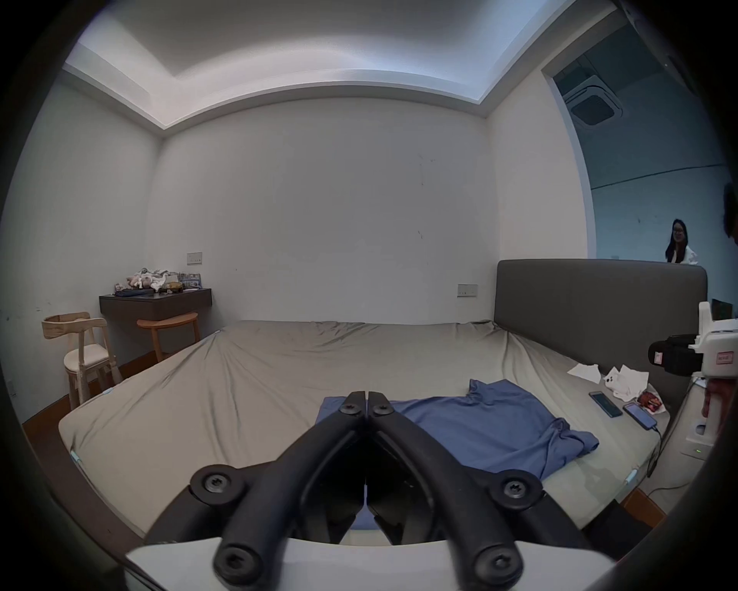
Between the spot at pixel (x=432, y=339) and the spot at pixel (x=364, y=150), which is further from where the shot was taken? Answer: the spot at pixel (x=364, y=150)
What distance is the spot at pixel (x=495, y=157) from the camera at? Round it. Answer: 1.4 meters
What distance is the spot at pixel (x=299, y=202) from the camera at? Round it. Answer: 1.4 meters
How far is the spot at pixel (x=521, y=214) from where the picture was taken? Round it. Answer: 1.2 meters
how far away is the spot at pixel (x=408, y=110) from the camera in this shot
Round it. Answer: 1.4 meters
